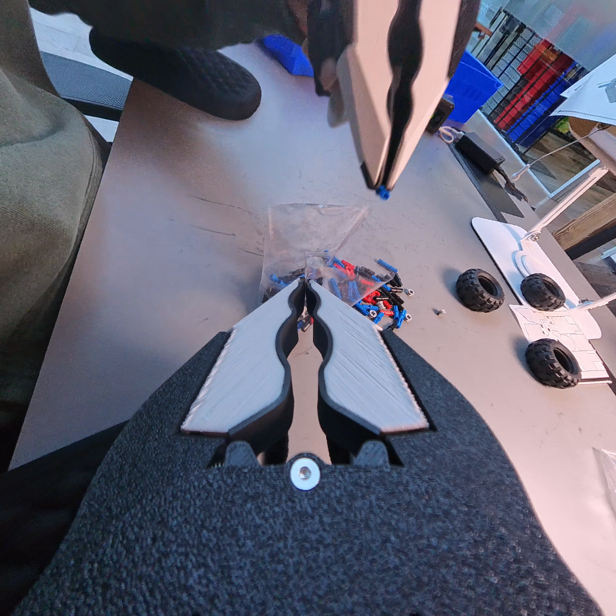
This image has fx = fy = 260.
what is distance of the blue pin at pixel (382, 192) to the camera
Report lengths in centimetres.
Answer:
15.2 centimetres.
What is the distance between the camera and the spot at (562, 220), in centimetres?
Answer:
298.2 centimetres.
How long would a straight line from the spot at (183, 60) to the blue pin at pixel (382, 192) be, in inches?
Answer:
13.2 inches.
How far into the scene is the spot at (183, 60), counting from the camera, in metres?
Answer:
0.306 metres.
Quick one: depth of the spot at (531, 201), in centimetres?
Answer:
289.6 centimetres.
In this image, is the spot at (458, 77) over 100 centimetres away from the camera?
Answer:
No.
